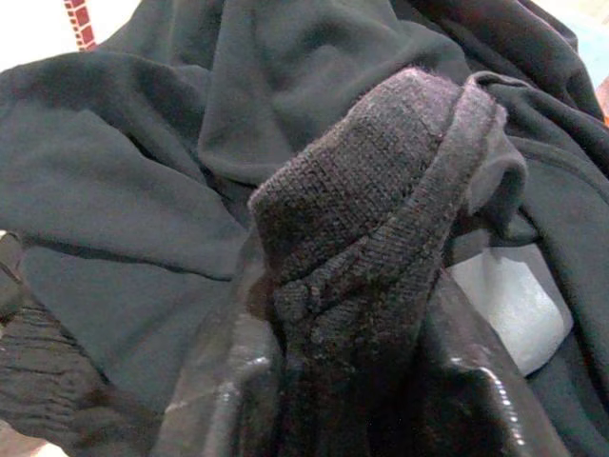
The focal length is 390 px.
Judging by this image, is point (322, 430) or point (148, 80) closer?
point (322, 430)

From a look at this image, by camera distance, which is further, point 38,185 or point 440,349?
point 38,185

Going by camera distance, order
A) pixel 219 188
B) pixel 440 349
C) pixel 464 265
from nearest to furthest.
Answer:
pixel 440 349 < pixel 464 265 < pixel 219 188

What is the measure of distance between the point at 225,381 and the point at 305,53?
0.410 ft

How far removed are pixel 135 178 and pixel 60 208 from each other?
23 mm

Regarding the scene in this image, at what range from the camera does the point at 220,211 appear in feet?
0.413

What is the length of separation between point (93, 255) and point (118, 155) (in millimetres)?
32

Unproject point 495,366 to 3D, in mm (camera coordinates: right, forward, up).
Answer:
(26, 53, -19)

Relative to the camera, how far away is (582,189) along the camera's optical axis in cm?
11.8

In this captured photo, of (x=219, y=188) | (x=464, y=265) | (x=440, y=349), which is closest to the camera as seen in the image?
(x=440, y=349)

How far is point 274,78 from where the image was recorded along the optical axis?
0.467ft

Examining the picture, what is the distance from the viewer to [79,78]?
0.129m

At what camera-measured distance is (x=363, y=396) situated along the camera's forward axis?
61mm

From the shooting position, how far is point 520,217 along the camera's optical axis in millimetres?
113

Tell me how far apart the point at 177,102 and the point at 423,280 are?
0.114 metres

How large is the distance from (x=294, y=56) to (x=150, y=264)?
89mm

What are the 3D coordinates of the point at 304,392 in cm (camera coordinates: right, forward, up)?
(-0.1, 6.2, -2.6)

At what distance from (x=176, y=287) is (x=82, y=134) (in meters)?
0.061

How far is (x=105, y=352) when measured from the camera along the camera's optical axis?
0.101m

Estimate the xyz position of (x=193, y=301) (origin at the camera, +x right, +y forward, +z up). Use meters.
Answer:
(-0.033, 0.109, -0.021)

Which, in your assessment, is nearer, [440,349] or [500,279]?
[440,349]

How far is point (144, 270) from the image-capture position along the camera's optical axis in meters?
0.113

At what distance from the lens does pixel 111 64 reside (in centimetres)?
12.8
